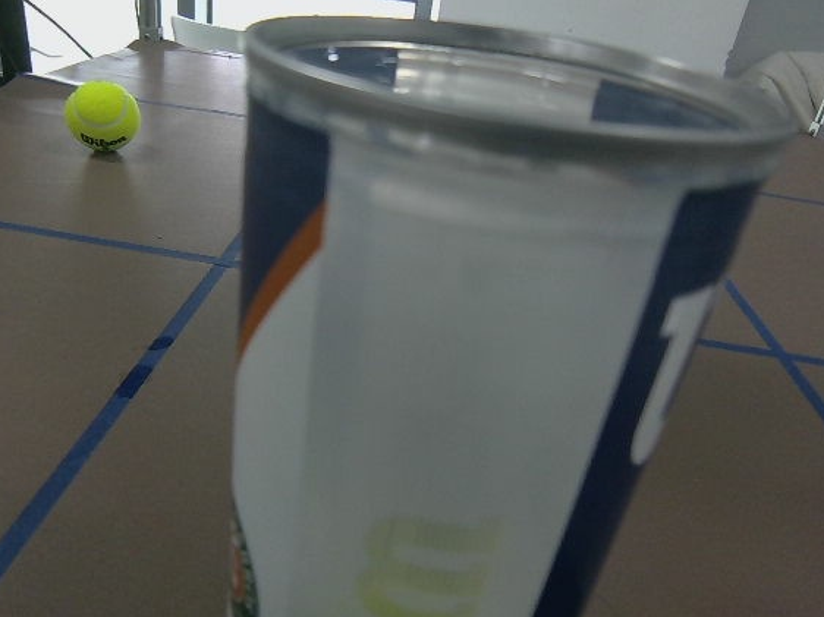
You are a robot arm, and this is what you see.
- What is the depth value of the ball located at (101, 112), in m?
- Maybe 0.644 m.
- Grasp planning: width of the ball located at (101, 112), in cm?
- roughly 6.5 cm
